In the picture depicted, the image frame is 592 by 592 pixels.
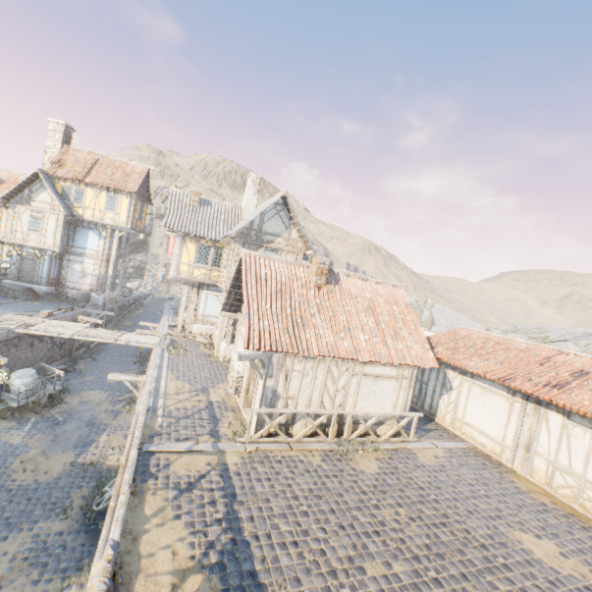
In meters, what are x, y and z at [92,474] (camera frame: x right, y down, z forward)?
(-7.59, 6.68, 11.71)

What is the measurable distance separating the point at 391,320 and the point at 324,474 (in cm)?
653

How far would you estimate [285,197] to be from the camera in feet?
57.9

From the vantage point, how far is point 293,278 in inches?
485

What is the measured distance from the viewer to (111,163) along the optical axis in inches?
1079

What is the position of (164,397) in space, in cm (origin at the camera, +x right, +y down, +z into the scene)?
(-497, 382, 1185)

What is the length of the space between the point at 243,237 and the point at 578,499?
16.9 metres

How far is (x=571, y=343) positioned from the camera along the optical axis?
21484 millimetres

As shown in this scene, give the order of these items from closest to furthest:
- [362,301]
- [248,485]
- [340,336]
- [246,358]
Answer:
[248,485] → [246,358] → [340,336] → [362,301]

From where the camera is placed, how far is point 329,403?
10.9 meters

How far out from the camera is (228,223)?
2236 centimetres

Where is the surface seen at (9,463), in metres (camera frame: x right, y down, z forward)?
(-10.47, 6.13, 11.43)

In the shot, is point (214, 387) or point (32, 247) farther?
point (32, 247)

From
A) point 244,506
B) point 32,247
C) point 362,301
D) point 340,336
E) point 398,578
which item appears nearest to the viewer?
point 398,578

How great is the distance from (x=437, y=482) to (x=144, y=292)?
40.1m

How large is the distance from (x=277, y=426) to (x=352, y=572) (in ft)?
15.5

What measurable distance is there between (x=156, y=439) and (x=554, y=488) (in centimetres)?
1258

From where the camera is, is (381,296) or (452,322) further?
(452,322)

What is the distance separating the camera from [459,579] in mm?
6289

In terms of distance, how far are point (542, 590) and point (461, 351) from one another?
9.06 metres

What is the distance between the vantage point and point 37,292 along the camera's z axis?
25183mm

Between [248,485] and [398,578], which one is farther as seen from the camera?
[248,485]

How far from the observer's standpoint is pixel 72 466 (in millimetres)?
11898
